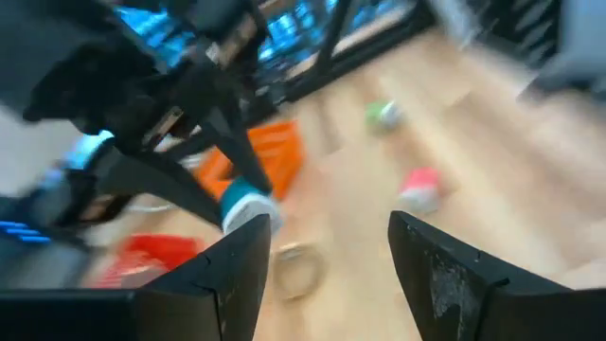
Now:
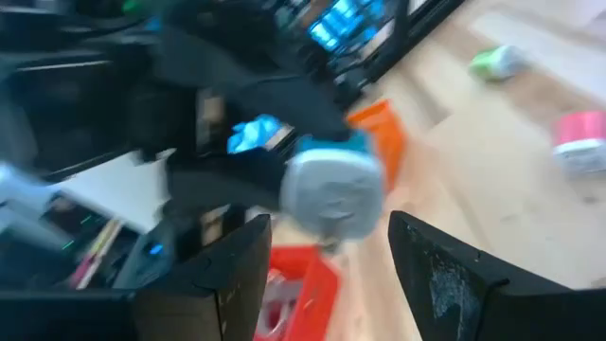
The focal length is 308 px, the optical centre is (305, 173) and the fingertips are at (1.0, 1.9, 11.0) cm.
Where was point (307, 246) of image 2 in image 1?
[192, 239]
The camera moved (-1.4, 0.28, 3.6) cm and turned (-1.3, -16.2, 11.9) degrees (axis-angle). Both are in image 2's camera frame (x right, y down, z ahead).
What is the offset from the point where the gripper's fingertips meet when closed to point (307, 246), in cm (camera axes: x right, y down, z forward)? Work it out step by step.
Same point in image 1: (192, 239)
Lens distortion: small
Without the rotation = (192, 239) rotated by (1.3, 16.2, -11.9) degrees = (298, 240)
Shift in x = 298 - 307 = -9 px, too small to triangulate
Estimated depth ≈ 35.5 cm
Right of the camera = (x - centre x) · depth / focal length = (307 - 305) · 35.5 / 308 = 0.2 cm
Down from the camera = (y - centre y) · depth / focal length = (246 - 173) · 35.5 / 308 = 8.4 cm
From the fingertips = (right, down, depth) - fingertips = (0.2, 8.4, 35.5) - (1.0, 1.9, 11.0) = (-0.8, 6.5, 24.5) cm
Between the fingers? no
